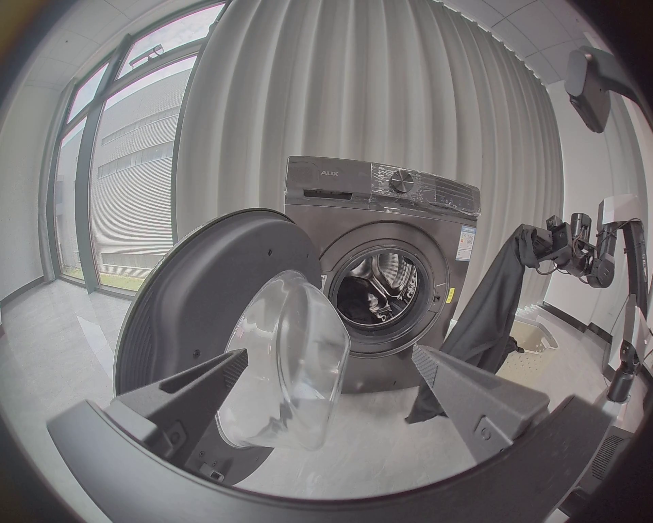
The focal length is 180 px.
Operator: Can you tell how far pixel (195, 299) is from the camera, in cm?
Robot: 11.1 cm
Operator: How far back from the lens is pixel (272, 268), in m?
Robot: 0.213 m
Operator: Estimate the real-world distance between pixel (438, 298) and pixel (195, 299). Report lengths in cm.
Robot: 63.0 cm
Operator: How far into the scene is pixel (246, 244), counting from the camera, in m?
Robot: 0.162 m
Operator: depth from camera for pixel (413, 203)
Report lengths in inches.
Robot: 16.8 in
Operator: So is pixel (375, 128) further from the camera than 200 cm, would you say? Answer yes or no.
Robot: No
